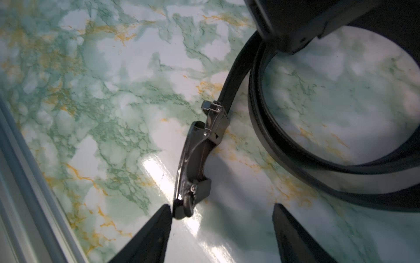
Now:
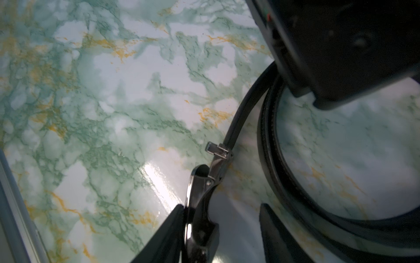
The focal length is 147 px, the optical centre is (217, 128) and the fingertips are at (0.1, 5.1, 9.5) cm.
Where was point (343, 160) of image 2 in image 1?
[329, 119]
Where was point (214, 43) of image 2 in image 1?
[209, 21]
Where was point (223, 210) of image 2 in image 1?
[218, 169]
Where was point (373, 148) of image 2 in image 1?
[356, 107]
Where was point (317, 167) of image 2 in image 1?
[305, 127]
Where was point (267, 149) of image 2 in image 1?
[254, 104]
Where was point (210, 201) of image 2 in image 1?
[206, 159]
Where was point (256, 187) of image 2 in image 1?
[250, 148]
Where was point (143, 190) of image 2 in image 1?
[148, 157]
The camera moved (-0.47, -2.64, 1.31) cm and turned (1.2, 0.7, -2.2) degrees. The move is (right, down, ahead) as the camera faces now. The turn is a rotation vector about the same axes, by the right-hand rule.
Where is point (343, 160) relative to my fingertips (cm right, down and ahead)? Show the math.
Match in image 1: (329, 119)
Lens distortion: small, but non-square pixels can throw off triangulation
Depth by eye: about 12.6 cm
Right of the camera: about 10.8 cm
Down from the camera: about 2.5 cm
From the fingertips = (right, down, depth) - fingertips = (10.8, 2.5, 12.6) - (0.1, 5.1, 9.5) = (10.7, -2.6, 3.1) cm
Between the fingers? no
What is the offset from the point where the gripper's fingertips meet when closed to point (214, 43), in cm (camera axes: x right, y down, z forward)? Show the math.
Match in image 1: (209, 21)
Lens distortion: small, but non-square pixels can throw off triangulation
Depth by eye: about 16.7 cm
Right of the camera: about -0.3 cm
Down from the camera: about -9.1 cm
From the fingertips = (right, down, depth) - fingertips = (-0.3, -9.1, 16.7) - (0.1, 5.1, 9.5) = (-0.4, -14.2, 7.2) cm
Between the fingers? no
